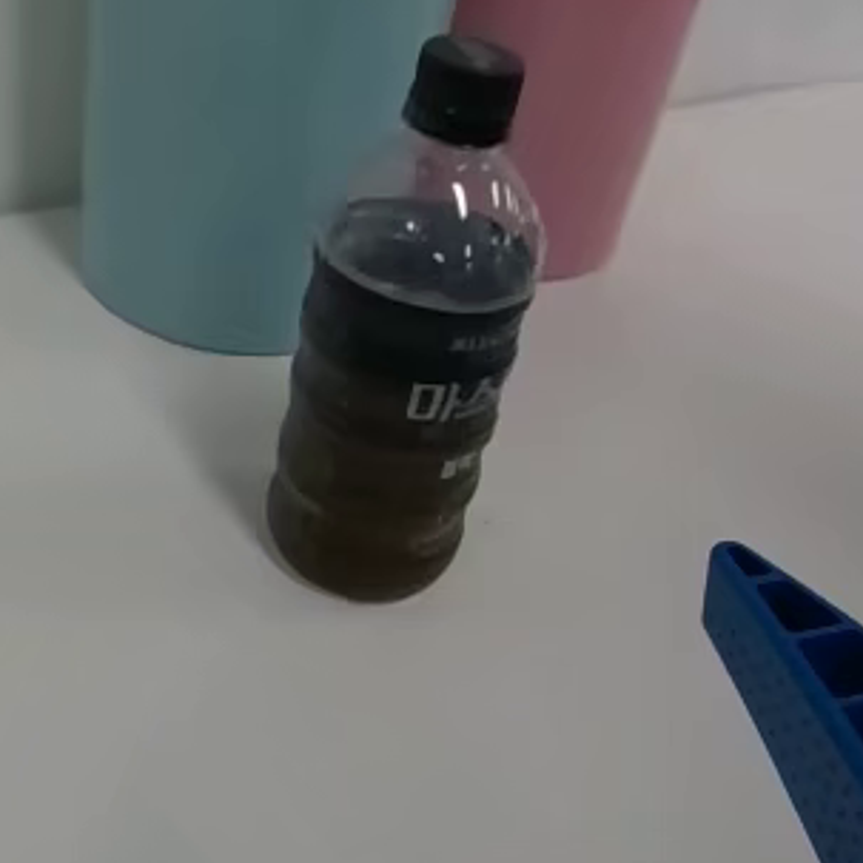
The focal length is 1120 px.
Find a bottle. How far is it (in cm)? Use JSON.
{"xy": [414, 317], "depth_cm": 31.4}
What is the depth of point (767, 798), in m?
0.313
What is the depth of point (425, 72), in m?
0.303
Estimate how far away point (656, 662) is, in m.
0.359
